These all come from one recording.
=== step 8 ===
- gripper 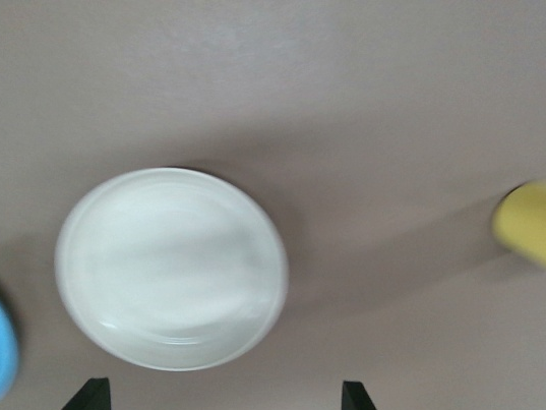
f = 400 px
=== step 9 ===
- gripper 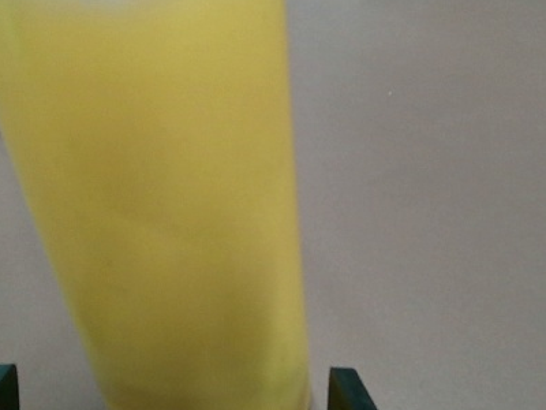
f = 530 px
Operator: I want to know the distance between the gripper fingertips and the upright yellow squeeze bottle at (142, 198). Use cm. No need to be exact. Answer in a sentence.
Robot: The upright yellow squeeze bottle at (142, 198) is located 9 centimeters from the end effector's fingertips.
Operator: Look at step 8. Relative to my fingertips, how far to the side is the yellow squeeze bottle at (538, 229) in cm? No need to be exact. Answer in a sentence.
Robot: The side-to-side move that centers the gripper on the yellow squeeze bottle at (538, 229) is 24 centimeters to the right.
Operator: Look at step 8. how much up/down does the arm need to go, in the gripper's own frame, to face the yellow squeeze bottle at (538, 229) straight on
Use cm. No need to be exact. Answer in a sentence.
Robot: In gripper coordinates, the vertical delta from the gripper's pointing axis to the yellow squeeze bottle at (538, 229) is 6 centimeters up.
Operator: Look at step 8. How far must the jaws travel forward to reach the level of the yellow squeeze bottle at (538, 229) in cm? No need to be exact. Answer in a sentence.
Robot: The approach depth from the fingertips to the yellow squeeze bottle at (538, 229) is about 16 centimeters.
